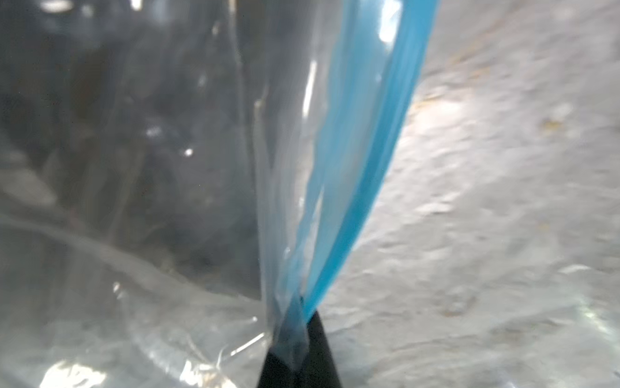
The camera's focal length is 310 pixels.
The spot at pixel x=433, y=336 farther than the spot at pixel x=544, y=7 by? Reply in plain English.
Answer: About 7.5 cm further away.
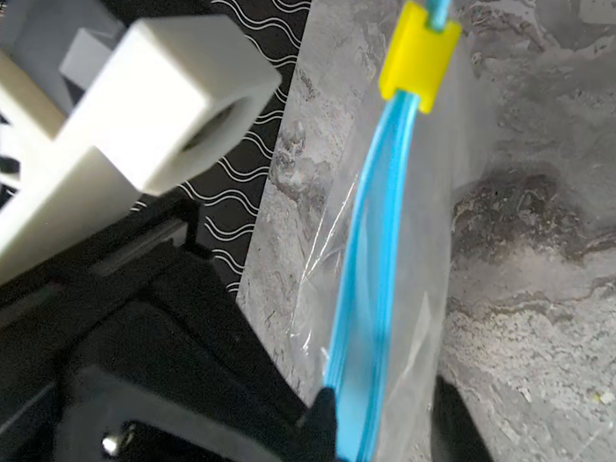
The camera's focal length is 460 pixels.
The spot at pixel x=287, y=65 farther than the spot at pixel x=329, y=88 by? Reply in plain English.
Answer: About 18.7 cm further away.
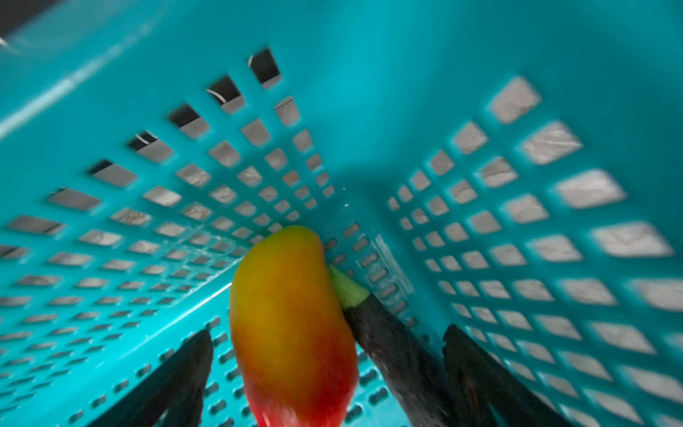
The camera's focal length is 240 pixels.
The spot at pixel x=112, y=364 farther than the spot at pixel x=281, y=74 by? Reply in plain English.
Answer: About 7.4 cm further away.
